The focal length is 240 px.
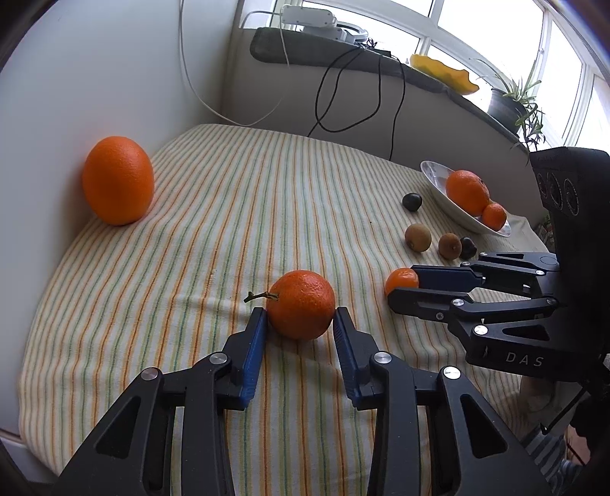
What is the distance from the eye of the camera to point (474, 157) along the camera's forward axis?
46.4 cm

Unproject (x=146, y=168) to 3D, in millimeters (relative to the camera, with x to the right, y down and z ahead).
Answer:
(-122, -68, 147)

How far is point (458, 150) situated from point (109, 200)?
0.677m

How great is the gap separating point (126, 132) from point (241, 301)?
0.211 meters

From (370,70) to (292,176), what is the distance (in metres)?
0.339

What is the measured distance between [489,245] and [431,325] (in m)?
0.221

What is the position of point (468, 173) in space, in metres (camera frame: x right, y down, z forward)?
(0.244, -0.117, 0.262)

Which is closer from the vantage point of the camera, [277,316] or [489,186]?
[277,316]

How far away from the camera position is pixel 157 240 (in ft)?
0.480

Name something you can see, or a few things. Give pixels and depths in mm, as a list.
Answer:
- striped cloth (229,213): 183 mm
- stemmed tangerine (303,304): 107 mm
- big orange (118,180): 125 mm

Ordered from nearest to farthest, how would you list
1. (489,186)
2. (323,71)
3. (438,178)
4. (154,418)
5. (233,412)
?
1. (154,418)
2. (233,412)
3. (438,178)
4. (323,71)
5. (489,186)

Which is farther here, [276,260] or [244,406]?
[276,260]

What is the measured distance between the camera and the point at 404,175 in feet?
1.083

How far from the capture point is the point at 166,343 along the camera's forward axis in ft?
0.332

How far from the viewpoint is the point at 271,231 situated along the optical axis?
0.582 ft

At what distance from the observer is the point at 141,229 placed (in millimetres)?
149

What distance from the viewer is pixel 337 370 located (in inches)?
4.47

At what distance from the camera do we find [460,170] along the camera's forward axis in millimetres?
271
